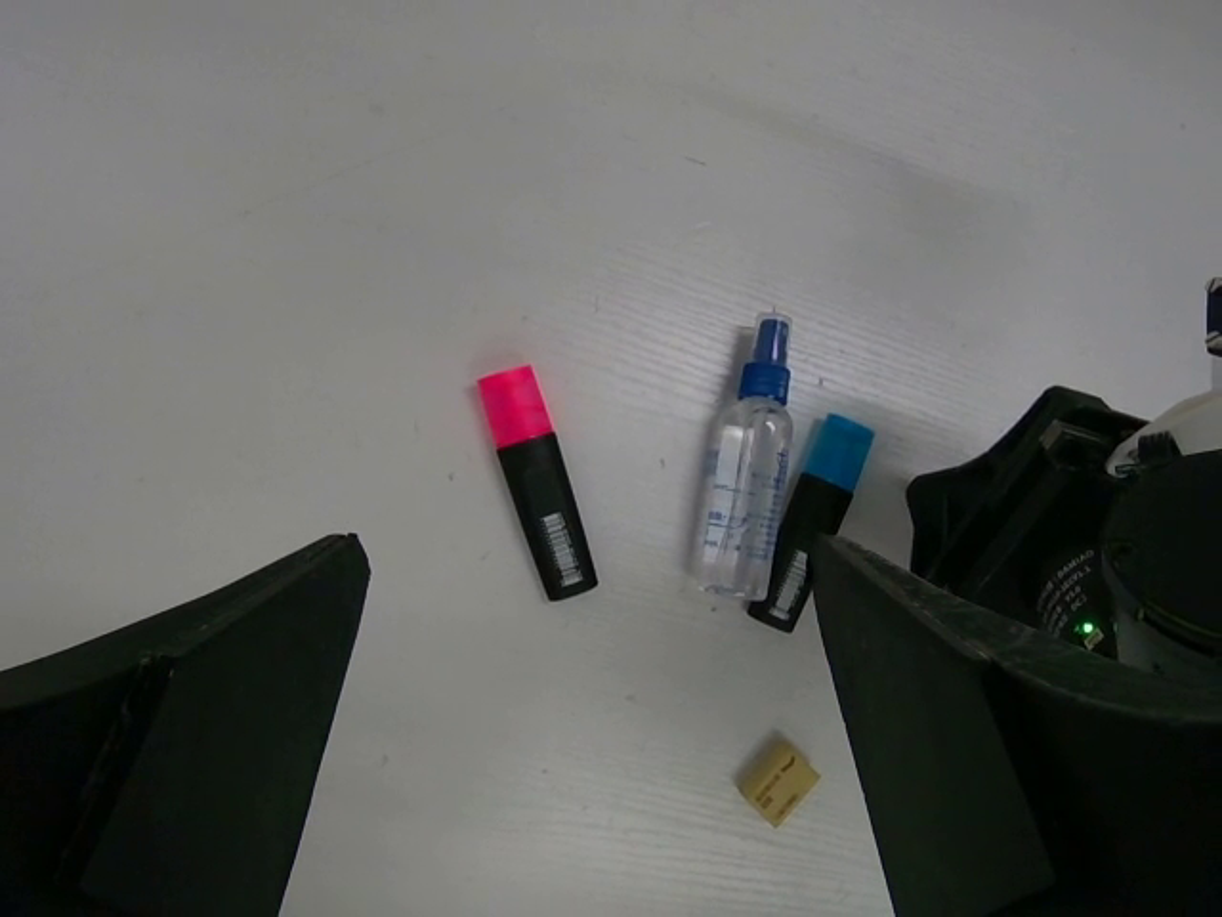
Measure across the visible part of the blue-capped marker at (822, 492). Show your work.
Real size ≈ 10.5 cm
Endpoints: (770, 626), (852, 420)
Apparent size = √((852 - 770)² + (626 - 420)²) = 222 px
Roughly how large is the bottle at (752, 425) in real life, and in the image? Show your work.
Real size ≈ 13.0 cm
Endpoints: (728, 594), (768, 314)
Apparent size = √((768 - 728)² + (594 - 314)²) = 283 px
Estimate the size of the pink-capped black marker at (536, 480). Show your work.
Real size ≈ 10.3 cm
Endpoints: (504, 371), (571, 594)
Apparent size = √((571 - 504)² + (594 - 371)²) = 233 px
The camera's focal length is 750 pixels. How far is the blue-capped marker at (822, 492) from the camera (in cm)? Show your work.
Distance = focal length × real size / apparent size = 750 × 10.5 / 222 = 35.5 cm
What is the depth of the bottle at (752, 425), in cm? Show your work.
Distance = focal length × real size / apparent size = 750 × 13.0 / 283 = 34.5 cm
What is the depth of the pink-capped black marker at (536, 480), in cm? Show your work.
Distance = focal length × real size / apparent size = 750 × 10.3 / 233 = 33.2 cm
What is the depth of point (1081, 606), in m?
0.238
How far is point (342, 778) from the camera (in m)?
0.326
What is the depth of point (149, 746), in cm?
8.2
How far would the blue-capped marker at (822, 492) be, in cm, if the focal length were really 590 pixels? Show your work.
Distance = focal length × real size / apparent size = 590 × 10.5 / 222 = 27.9 cm
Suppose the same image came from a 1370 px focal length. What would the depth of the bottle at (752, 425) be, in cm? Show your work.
Distance = focal length × real size / apparent size = 1370 × 13.0 / 283 = 62.9 cm
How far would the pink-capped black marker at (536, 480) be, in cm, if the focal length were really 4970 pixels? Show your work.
Distance = focal length × real size / apparent size = 4970 × 10.3 / 233 = 219.7 cm
